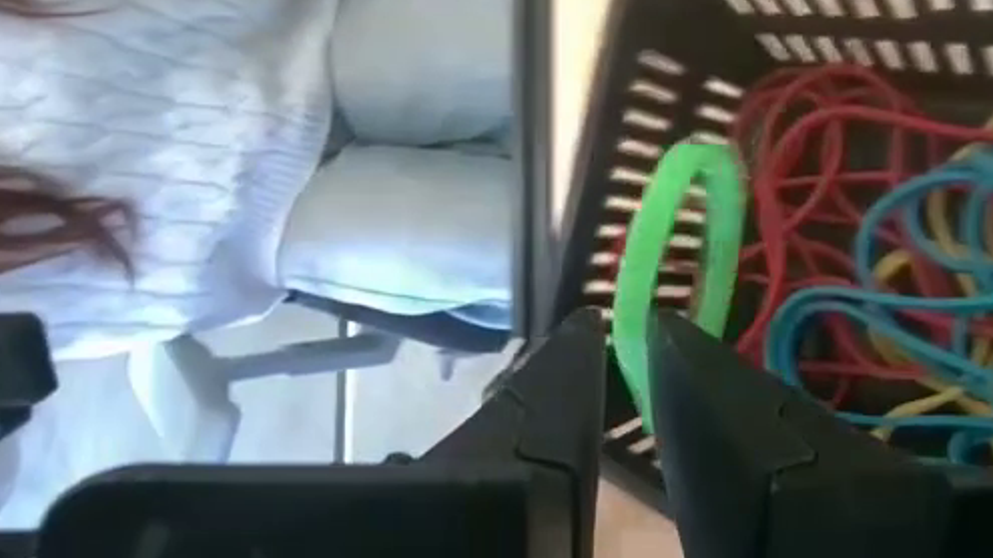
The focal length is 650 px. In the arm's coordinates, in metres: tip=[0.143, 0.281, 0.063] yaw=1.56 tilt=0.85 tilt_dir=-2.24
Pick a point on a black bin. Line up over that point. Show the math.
Black bin: pixel (987, 15)
Where the gripper would land: (780, 323)
Error right in the picture ≈ 0.049 m
Error up in the picture ≈ 0.056 m
Picture right, in the arm's axes = (cos(yaw), sin(yaw)) = (cos(1.56), sin(1.56)) = (0.011, 1.000)
Picture up, in the arm's axes = (-sin(yaw), cos(yaw)) = (-1.000, 0.011)
Move = error right × picture right + error up × picture up = 0.049 × (0.011, 1.000) + 0.056 × (-1.000, 0.011) = (-0.055, 0.050) m
Target = tip + move = (0.143, 0.281) + (-0.055, 0.050) = (0.088, 0.331) m
Length of the move = √((-0.055)² + 0.050²) = 0.074 m
Lined up already (within 0.02 m)? 0.074 ≥ 0.02, so no
